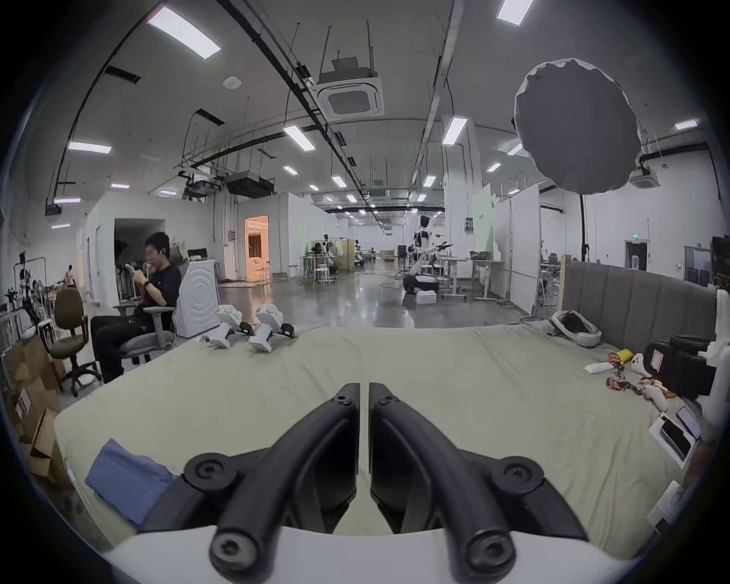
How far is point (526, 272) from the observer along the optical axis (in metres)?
2.466

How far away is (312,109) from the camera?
303.7cm

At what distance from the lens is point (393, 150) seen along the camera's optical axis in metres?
6.174

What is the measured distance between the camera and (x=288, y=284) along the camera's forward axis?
5.711 metres

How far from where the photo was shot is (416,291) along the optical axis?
4048mm

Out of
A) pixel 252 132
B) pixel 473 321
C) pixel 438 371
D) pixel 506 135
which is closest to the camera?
pixel 438 371

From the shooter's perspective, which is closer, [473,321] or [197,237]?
[473,321]

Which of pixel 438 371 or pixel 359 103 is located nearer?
pixel 438 371

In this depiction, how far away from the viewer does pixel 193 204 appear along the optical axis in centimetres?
520.0

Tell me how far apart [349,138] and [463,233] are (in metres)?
4.683

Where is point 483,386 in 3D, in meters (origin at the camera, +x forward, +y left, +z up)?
(0.508, -0.331, -0.261)

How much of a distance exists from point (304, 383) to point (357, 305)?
300.0cm

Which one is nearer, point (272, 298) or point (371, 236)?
point (272, 298)

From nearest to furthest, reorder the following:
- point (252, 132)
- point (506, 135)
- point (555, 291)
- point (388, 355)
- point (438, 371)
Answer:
point (438, 371), point (388, 355), point (555, 291), point (252, 132), point (506, 135)

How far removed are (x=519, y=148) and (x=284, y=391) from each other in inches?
334.33

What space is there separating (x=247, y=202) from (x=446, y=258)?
22.543 feet

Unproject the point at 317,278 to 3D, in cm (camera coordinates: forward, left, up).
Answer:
(589.0, 131.7, 40.9)

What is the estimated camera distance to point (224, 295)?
4.720 metres

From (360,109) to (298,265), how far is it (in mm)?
5267

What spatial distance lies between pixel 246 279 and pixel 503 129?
976.4cm

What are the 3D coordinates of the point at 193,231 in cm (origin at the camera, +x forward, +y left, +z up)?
(534.1, 551.5, 199.3)

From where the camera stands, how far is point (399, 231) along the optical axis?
281.43 inches

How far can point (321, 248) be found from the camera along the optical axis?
6383mm
